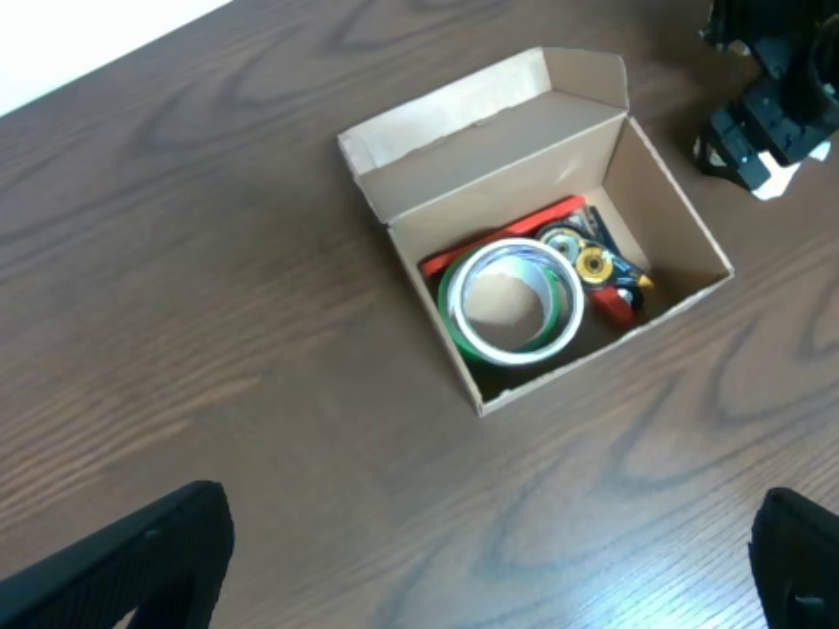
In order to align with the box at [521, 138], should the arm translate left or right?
right

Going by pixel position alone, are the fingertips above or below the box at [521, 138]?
below

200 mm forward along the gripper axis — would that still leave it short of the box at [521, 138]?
yes

